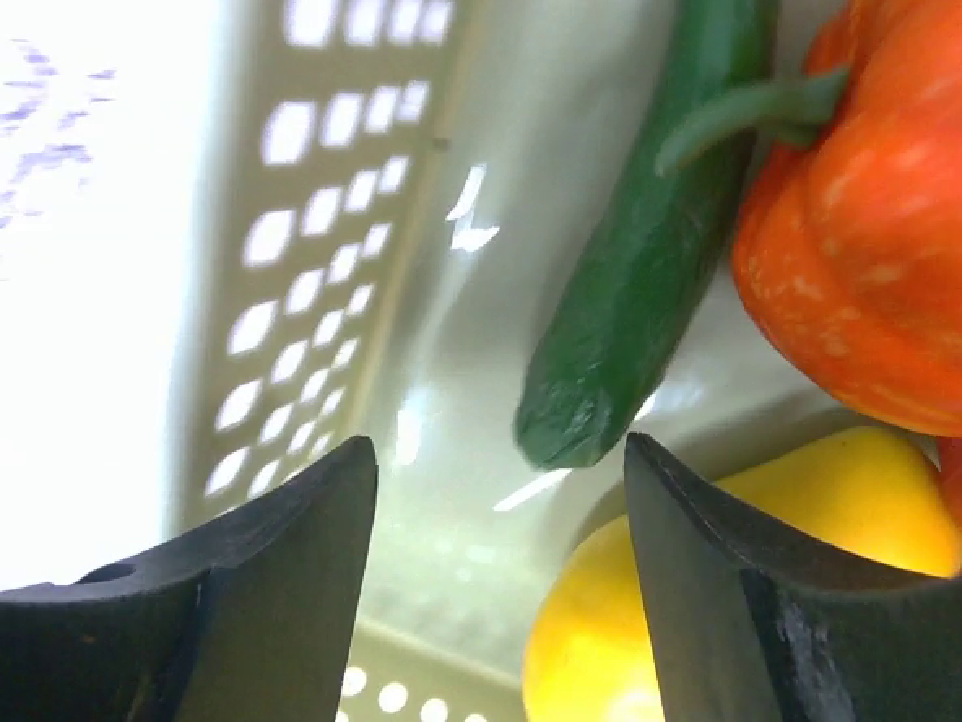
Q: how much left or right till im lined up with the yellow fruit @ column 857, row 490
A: right: 0.075 m
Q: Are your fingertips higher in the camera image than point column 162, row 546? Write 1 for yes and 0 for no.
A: 1
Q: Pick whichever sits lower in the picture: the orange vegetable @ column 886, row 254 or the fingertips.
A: the fingertips
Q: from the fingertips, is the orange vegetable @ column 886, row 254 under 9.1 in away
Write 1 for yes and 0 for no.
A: 1
